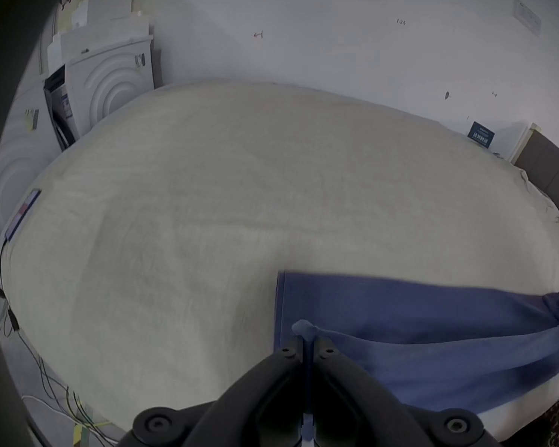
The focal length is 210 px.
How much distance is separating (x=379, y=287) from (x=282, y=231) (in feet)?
0.415

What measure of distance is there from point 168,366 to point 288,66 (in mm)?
1188

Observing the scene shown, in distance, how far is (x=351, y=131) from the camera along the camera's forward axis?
1.558 feet

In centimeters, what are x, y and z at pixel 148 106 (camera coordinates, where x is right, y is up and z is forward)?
(-50.0, 44.3, 63.3)

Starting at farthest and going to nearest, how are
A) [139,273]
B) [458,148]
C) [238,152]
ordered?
[458,148] → [238,152] → [139,273]

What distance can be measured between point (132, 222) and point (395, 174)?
1.453 ft

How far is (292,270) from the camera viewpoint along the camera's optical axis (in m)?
0.213

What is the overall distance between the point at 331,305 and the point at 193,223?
186mm

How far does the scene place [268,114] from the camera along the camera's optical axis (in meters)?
0.515

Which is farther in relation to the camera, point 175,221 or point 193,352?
point 175,221

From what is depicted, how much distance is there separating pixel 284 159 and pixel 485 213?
447mm

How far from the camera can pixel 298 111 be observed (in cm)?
55.1

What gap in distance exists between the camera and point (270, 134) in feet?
1.387

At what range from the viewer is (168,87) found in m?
0.855

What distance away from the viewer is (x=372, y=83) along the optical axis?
840 mm

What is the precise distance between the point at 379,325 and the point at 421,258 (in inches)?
4.78

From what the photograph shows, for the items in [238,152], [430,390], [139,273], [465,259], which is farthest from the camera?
[238,152]

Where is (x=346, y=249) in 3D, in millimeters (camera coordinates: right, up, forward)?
(78, -30, 235)

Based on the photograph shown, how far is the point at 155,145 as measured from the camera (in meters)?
0.401

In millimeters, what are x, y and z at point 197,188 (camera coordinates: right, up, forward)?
(-121, 52, 298)

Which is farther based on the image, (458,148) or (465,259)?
(458,148)

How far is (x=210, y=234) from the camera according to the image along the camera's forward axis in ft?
0.796
